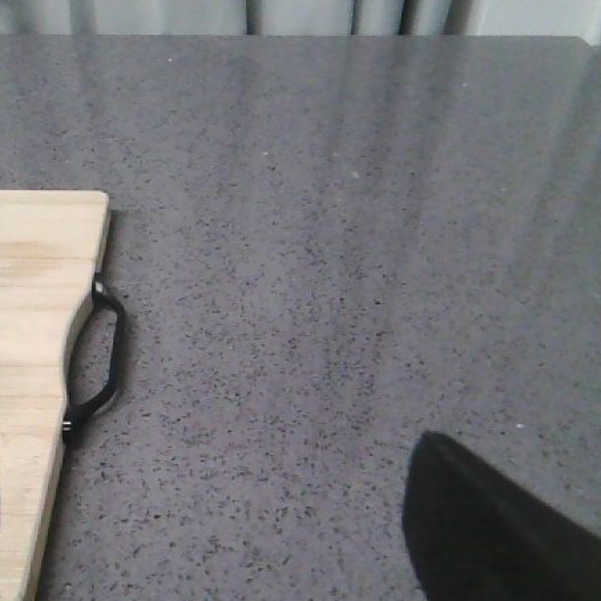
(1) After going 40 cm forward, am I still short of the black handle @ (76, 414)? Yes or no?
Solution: no
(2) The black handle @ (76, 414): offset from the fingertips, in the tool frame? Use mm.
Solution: 62 to the left, 84 down, 169 forward
